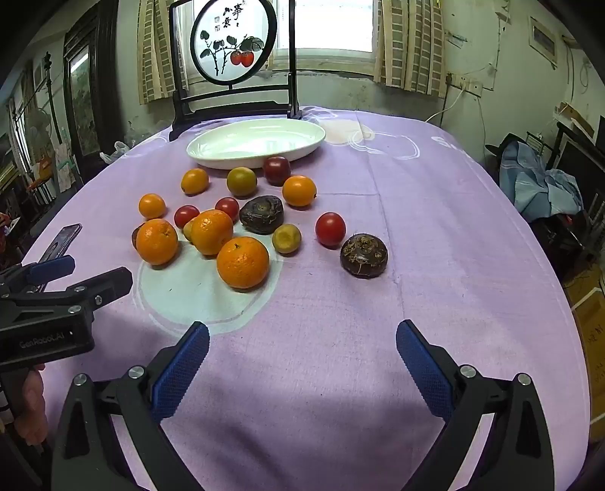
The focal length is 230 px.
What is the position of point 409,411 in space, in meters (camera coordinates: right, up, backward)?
(0.069, -0.100, -0.115)

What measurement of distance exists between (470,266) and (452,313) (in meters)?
0.07

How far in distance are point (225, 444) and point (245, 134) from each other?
52.2 centimetres

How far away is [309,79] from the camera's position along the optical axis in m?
0.91

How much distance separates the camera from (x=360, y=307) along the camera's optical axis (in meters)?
0.17

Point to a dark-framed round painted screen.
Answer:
(232, 44)

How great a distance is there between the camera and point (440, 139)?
0.45 meters

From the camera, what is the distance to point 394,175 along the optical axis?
0.32 metres

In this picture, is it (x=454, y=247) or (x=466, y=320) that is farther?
(x=454, y=247)

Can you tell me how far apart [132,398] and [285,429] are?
98mm

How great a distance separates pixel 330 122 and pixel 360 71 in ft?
2.25

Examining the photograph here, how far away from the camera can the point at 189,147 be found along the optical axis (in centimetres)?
35.0

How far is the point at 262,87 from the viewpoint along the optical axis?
0.47m

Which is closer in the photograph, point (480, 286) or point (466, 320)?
point (466, 320)

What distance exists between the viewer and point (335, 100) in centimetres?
97.3

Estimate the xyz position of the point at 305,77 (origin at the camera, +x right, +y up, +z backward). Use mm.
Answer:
(8, 889, -900)

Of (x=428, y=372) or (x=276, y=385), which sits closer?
(x=428, y=372)

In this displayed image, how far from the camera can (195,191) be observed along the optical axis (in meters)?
0.29
